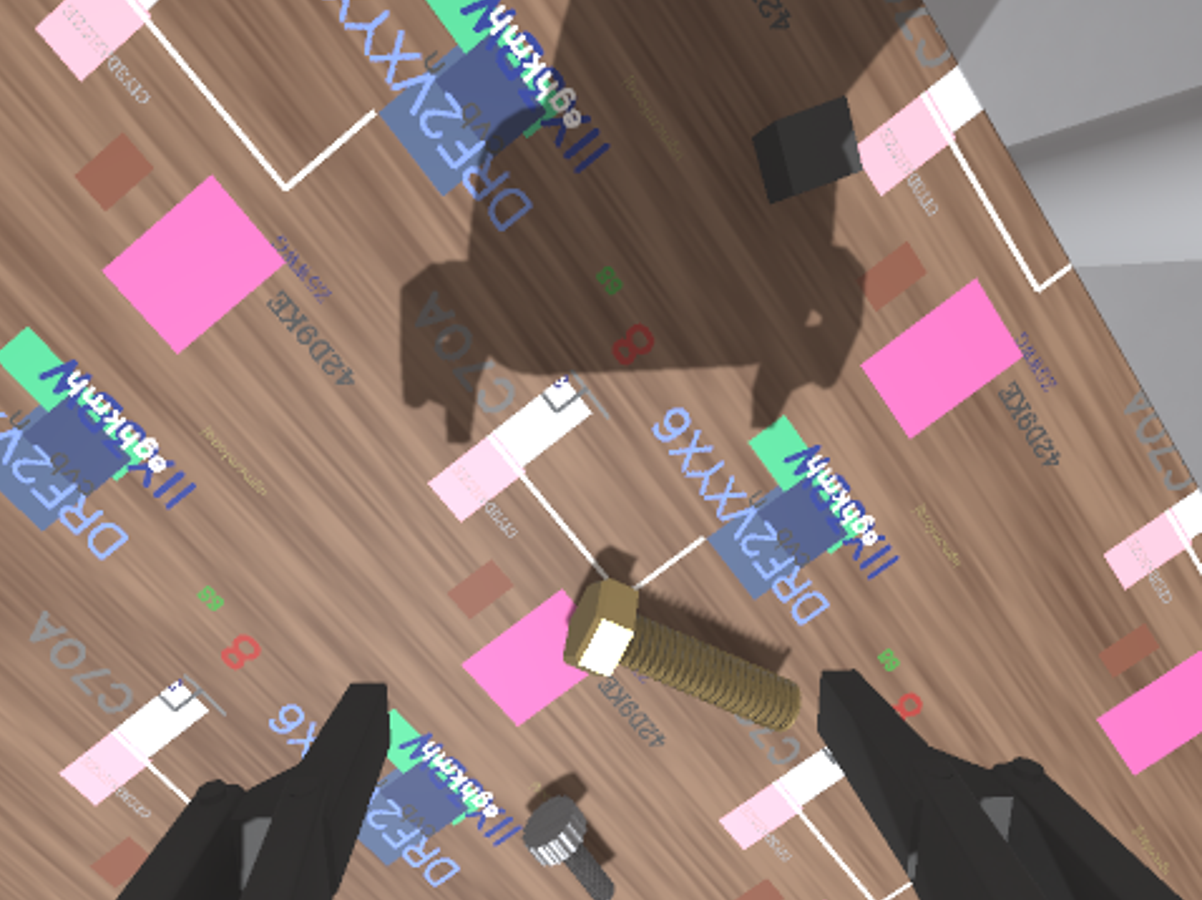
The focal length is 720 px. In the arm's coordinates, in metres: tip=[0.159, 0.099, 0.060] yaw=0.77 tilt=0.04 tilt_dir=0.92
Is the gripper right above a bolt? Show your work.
Bolt: pixel (672, 659)
Going straight down, the gripper lands at: (570, 544)
Offset right in the picture: about 0.033 m
Offset up in the picture: about -0.035 m
Picture right, in the arm's axes = (cos(yaw), sin(yaw)) = (cos(0.77), sin(0.77)) = (0.718, 0.696)
Picture up, in the arm's axes = (-sin(yaw), cos(yaw)) = (-0.696, 0.718)
Move = offset right * picture right + offset up * picture up = 0.033 * (0.718, 0.696) + (-0.035) * (-0.696, 0.718) = (0.048, -0.002) m
New position = tip + move = (0.159, 0.099) + (0.048, -0.002) = (0.207, 0.097) m
Distance to move = sqrt(0.048^2 + (-0.002)^2) = 0.048 m
Lined up (within 0.02 m)? 0.048 >= 0.02, so no
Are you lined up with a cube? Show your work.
Cube: pixel (808, 149)
Going straight down, the gripper lands at: (570, 544)
Offset right in the picture: about 0.073 m
Offset up in the picture: about 0.131 m
Picture right, in the arm's axes = (cos(yaw), sin(yaw)) = (cos(0.77), sin(0.77)) = (0.718, 0.696)
Picture up, in the arm's axes = (-sin(yaw), cos(yaw)) = (-0.696, 0.718)
Move = offset right * picture right + offset up * picture up = 0.073 * (0.718, 0.696) + 0.131 * (-0.696, 0.718) = (-0.039, 0.145) m
New position = tip + move = (0.159, 0.099) + (-0.039, 0.145) = (0.120, 0.244) m
Distance to move = sqrt((-0.039)^2 + 0.145^2) = 0.150 m
Lined up (within 0.02 m)? 0.150 >= 0.02, so no
